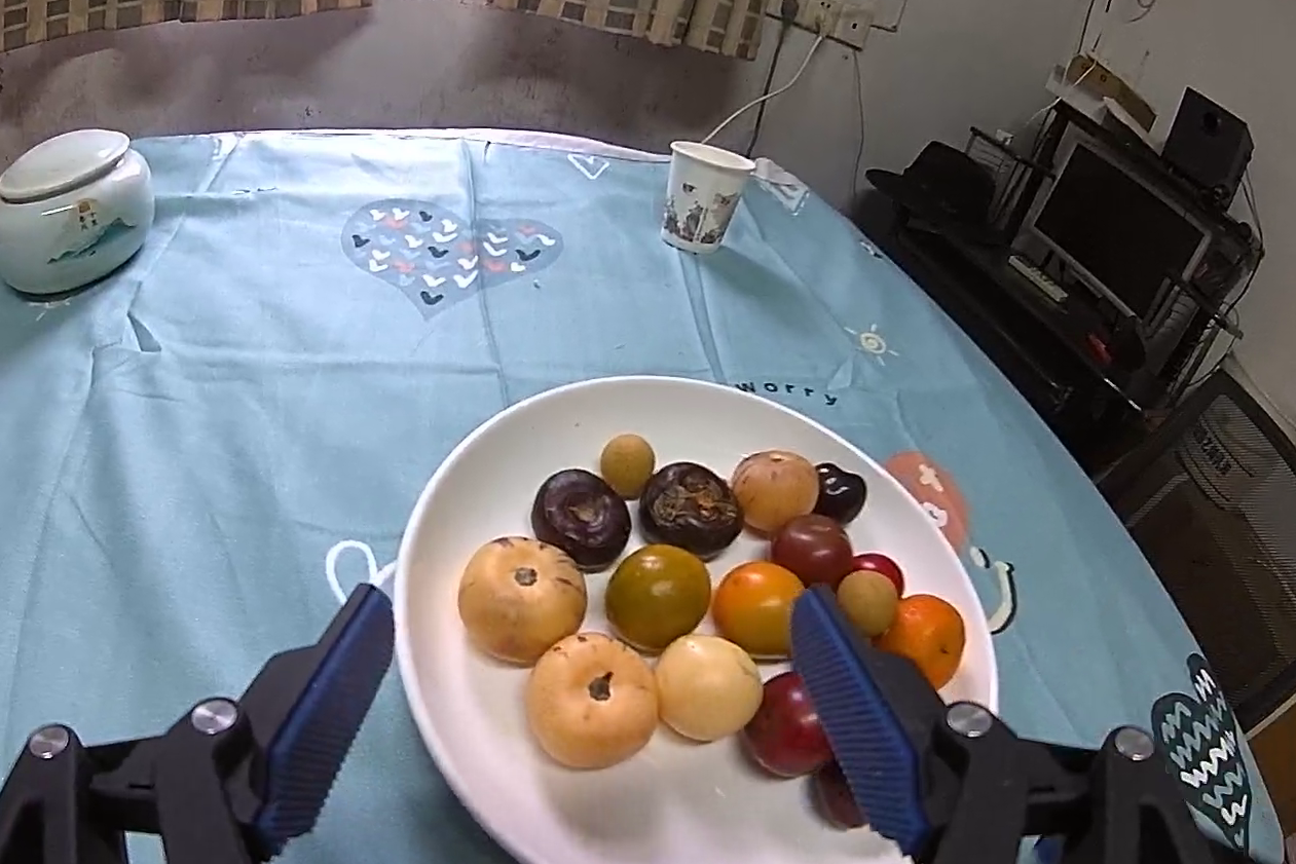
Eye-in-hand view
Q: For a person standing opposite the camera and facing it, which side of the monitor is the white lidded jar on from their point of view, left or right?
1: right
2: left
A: 1
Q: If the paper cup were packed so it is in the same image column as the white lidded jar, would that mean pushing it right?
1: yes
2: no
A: 2
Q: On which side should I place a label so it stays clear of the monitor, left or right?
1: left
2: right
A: 1
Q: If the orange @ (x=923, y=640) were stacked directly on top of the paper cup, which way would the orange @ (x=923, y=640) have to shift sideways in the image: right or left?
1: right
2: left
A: 2
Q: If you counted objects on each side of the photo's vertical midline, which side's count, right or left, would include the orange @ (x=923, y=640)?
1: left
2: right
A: 2
